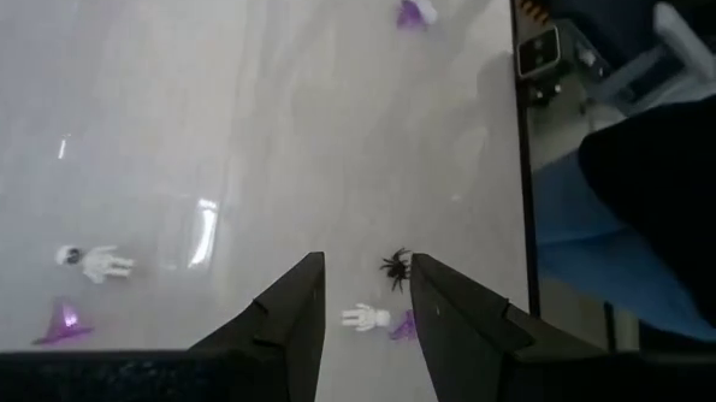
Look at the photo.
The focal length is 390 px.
* **the black spider seen at (395, 265) L/R of the jaws:** right
* **lateral correction for the purple hat seen at (63, 325):** left
* **forward distance from the fingertips along the tool axis to the black spider seen at (395, 265) (centimeters):** 16.7
* **the purple hat seen at (63, 325) depth (from camera) (centimeters):** 19.5
